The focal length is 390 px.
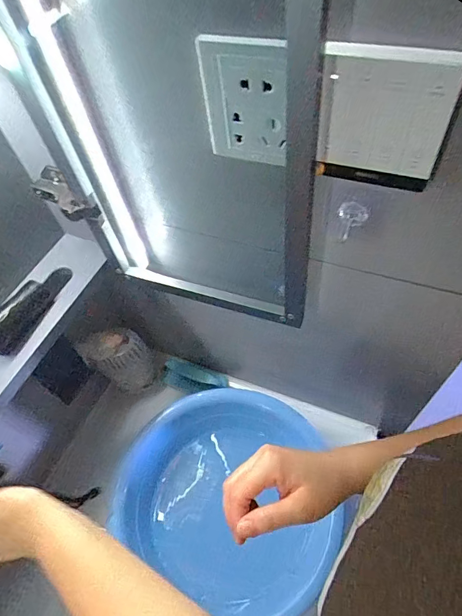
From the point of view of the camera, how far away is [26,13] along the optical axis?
301mm

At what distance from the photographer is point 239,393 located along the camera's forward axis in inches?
24.69

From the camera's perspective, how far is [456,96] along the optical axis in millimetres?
228

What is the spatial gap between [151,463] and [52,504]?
0.263 metres

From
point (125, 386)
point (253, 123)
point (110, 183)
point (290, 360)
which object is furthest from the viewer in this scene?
point (125, 386)

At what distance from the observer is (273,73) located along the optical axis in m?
0.266

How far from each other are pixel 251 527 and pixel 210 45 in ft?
1.222

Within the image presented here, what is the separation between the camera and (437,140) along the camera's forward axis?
25.2cm

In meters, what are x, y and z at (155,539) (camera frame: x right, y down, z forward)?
(-0.114, 0.349, 0.586)

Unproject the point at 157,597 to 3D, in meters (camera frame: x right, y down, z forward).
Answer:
(-0.060, 0.235, 0.315)

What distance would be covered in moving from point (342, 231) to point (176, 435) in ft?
1.454

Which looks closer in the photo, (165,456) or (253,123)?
(253,123)

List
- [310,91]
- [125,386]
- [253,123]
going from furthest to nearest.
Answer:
[125,386], [253,123], [310,91]

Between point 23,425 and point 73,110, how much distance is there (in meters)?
0.454

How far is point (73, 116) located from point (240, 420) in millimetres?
480

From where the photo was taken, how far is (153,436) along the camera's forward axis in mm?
632

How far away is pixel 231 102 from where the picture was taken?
0.298 metres

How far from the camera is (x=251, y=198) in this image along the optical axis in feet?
1.231

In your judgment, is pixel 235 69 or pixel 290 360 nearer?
pixel 235 69

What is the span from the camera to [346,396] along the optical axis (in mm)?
641

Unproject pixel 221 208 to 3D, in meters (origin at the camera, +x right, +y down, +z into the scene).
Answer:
(-0.010, -0.102, 0.410)

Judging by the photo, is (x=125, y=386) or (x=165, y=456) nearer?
(x=165, y=456)

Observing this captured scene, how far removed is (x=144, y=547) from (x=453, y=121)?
2.076 ft
